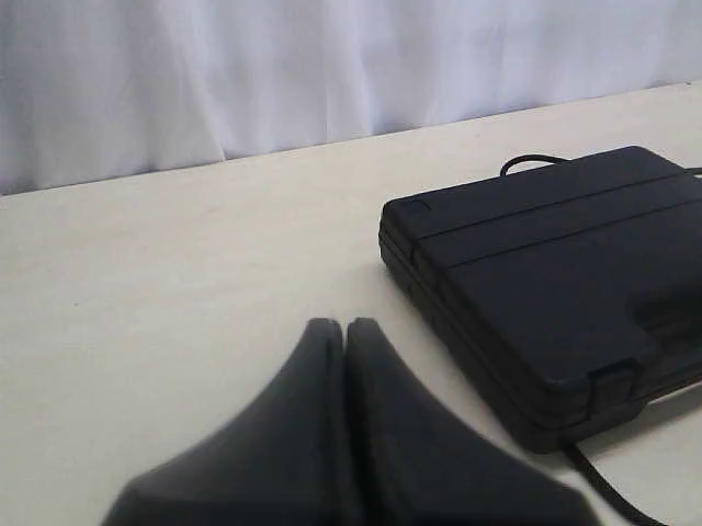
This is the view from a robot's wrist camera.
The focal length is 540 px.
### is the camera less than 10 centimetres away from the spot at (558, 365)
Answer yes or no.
No

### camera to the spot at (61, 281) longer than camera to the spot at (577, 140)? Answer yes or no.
No

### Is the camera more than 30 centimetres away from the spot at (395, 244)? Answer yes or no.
Yes

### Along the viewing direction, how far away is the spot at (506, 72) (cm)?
About 73.9 centimetres

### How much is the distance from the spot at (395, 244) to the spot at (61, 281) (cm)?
About 29.7 centimetres

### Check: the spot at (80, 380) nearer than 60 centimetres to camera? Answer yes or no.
Yes

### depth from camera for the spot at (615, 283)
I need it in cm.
About 34.7 centimetres

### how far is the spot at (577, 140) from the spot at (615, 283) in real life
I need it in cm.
About 36.8 centimetres

